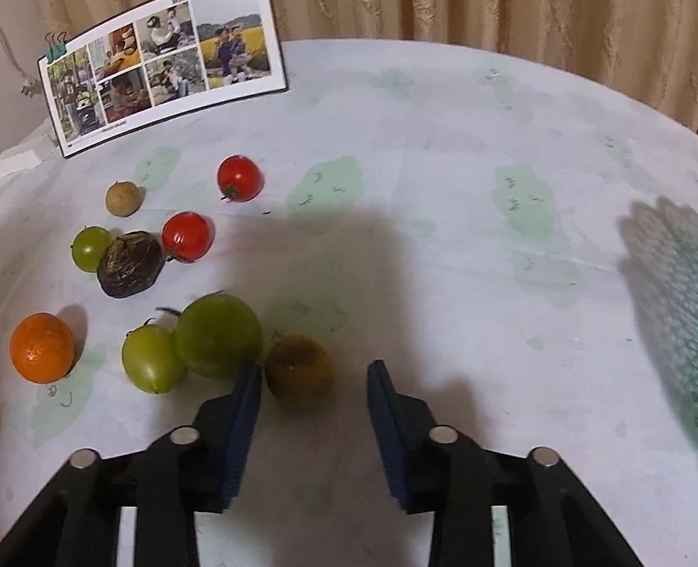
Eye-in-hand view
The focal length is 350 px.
What's the additional depth of point <165, 136> compared with point <132, 492>?
A) 0.705 meters
B) 1.248 meters
C) 0.224 meters
D) 0.398 meters
Answer:
C
What's the additional depth of point <84, 222> compared with point <422, 557>?
A) 0.033 meters
B) 0.238 meters
C) 0.063 meters
D) 0.123 meters
Answer:
D
What's the additional depth of point <478, 118> compared with point <283, 243>?
A) 0.149 meters
B) 0.071 meters
Answer:
B
Estimate how far from the lens point <599, 238> is.
A) 0.171 meters
B) 0.782 meters
C) 0.283 meters
D) 0.471 meters
Answer:
A
Judging from the image, how far is point <478, 118> from point <132, 492>?
A) 0.177 meters
B) 0.312 meters
Answer:
B
How far apart, point to point, are point <84, 222> and point <599, 238>?
A) 0.218 meters
B) 0.365 meters
Answer:
B
